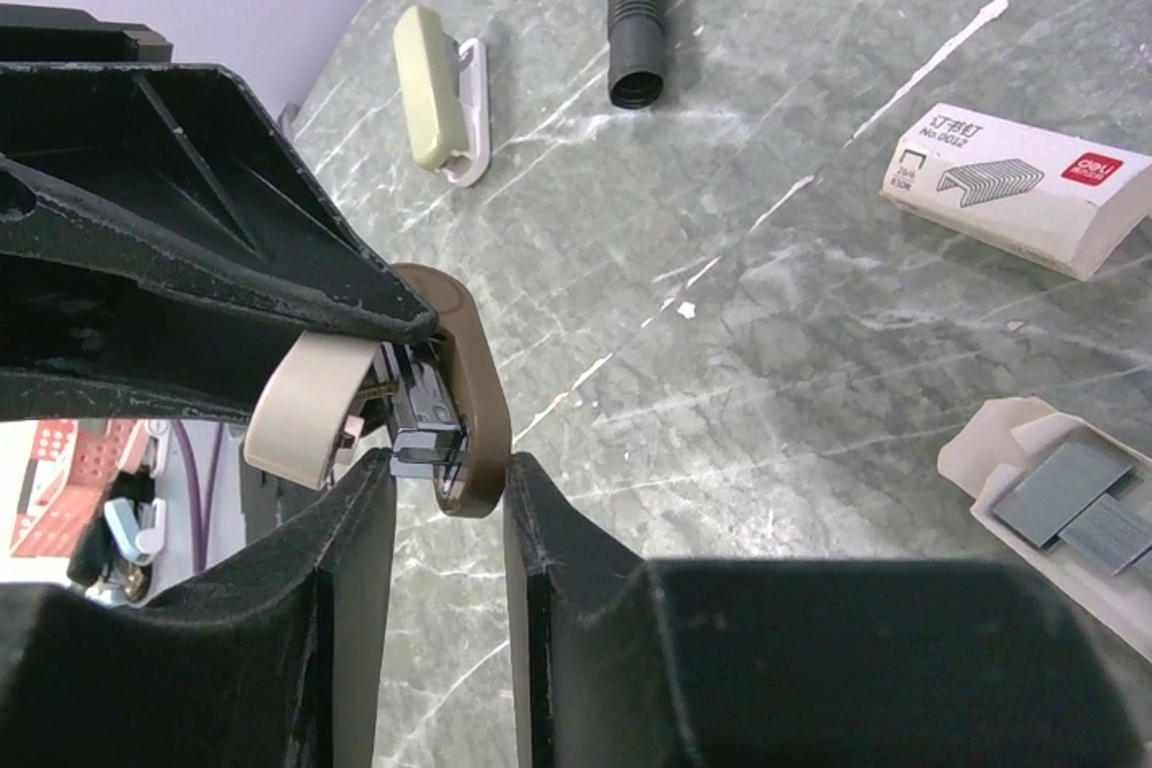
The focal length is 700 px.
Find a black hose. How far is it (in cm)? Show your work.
Pixel: (627, 74)
Edge pixels: (611, 52), (664, 52)
Size in the image = 664 - 611 = 53 px
Real size ~ 2.2 cm
Depth = focal length * real size / size in the image = 700 * 2.2 / 53 = 29.1 cm
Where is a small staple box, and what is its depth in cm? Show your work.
Pixel: (1044, 192)
Edge pixels: (997, 245), (1042, 131)
Size in the image = sqrt((1042 - 997)**2 + (245 - 131)**2) = 123 px
Real size ~ 2.9 cm
Depth = focal length * real size / size in the image = 700 * 2.9 / 123 = 16.5 cm
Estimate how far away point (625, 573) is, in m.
0.08
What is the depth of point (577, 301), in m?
0.32
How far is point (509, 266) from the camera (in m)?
0.36
